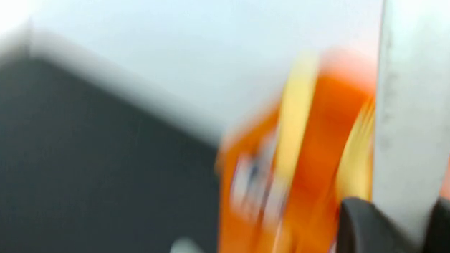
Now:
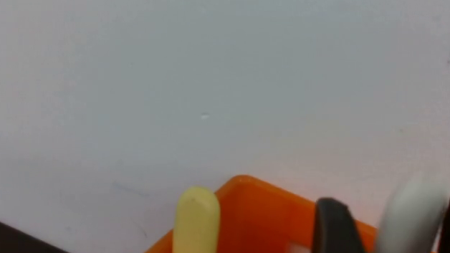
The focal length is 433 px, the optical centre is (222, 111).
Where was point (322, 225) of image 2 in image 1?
on the gripper
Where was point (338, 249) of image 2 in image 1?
on the gripper
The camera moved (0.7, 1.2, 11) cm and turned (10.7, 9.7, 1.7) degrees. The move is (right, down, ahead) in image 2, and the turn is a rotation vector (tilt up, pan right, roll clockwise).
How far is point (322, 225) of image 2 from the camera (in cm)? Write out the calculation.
Same point in image 1: it moves with the camera, so can't triangulate
Estimated depth ≈ 10.5 cm
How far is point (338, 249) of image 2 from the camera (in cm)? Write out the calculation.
Same point in image 1: it moves with the camera, so can't triangulate
Estimated depth ≈ 8.9 cm
